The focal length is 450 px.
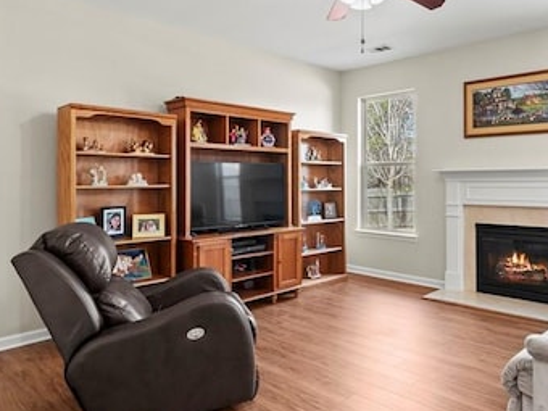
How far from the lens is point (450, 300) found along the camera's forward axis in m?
4.59

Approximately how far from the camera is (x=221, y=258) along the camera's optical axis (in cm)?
448

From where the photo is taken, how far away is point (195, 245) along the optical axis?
169 inches

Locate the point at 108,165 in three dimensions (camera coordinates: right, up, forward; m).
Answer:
(-1.42, 0.38, 4.30)

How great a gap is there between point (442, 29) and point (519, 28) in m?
0.77

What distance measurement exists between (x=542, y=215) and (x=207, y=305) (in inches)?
140

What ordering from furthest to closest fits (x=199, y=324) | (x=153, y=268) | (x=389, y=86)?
(x=389, y=86), (x=153, y=268), (x=199, y=324)

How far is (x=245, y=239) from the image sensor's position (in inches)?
196

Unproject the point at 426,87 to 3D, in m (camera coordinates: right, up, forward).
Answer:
(1.88, 1.45, 5.27)

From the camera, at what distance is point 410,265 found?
18.3ft

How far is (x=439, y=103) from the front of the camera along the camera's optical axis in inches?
203

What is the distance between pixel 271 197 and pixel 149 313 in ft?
8.02

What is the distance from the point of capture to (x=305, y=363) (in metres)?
3.26

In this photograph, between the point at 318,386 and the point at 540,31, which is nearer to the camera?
the point at 318,386

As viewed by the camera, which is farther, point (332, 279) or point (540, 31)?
point (332, 279)

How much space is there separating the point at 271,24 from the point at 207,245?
2.22 m

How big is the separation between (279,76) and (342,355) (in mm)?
3486

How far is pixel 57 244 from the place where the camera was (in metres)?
2.62

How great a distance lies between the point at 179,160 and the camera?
4.46 m

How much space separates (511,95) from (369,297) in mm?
2656

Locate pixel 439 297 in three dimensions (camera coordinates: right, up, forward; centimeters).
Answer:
(179, -98, 473)

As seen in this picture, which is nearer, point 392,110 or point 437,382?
point 437,382

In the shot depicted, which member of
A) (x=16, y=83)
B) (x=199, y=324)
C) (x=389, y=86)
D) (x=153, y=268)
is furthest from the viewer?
(x=389, y=86)
